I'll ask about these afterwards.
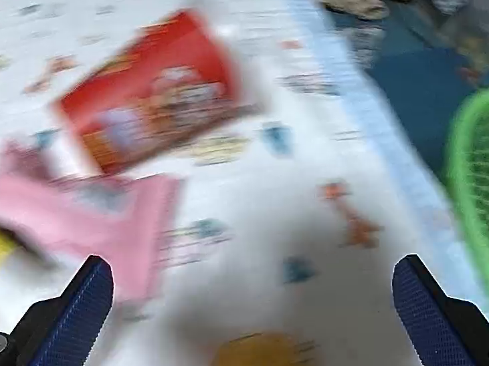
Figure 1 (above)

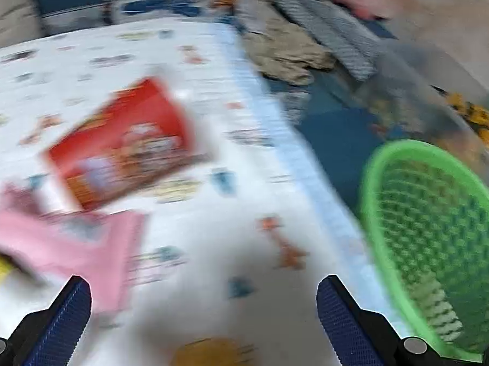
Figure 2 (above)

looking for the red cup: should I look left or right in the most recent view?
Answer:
Left.
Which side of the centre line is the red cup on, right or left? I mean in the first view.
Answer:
Left.
